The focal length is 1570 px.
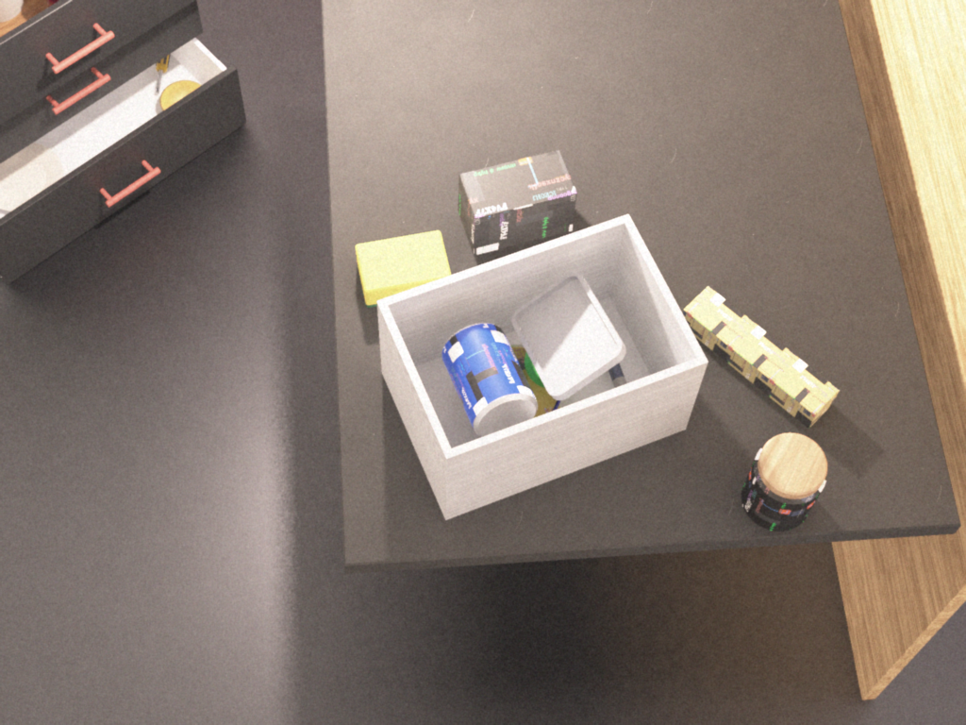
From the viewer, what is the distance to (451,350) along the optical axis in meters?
1.703

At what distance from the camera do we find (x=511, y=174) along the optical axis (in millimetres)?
1873

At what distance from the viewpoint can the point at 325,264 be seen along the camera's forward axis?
2.734 metres

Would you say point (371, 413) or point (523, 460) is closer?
point (523, 460)

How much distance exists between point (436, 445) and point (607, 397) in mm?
187

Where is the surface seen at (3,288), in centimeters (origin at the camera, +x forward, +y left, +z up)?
(269.6, 82.6, 12.7)

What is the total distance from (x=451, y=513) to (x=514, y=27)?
703 millimetres

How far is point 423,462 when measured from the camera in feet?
5.806

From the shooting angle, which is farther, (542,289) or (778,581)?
(778,581)

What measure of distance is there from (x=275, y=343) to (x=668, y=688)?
2.851ft

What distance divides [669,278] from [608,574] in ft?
2.379

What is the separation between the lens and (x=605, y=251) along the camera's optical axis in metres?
1.784

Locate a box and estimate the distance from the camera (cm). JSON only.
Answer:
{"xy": [516, 202], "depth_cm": 185.5}

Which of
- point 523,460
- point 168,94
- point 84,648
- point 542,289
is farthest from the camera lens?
point 168,94

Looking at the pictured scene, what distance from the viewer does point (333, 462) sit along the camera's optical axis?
2.562 metres

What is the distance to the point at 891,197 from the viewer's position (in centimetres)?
212.7

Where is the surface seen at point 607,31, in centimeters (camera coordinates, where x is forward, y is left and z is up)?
(208.2, -16.6, 44.0)

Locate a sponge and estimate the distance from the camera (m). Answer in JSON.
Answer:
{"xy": [400, 264], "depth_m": 1.861}

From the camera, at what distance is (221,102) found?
275.8cm
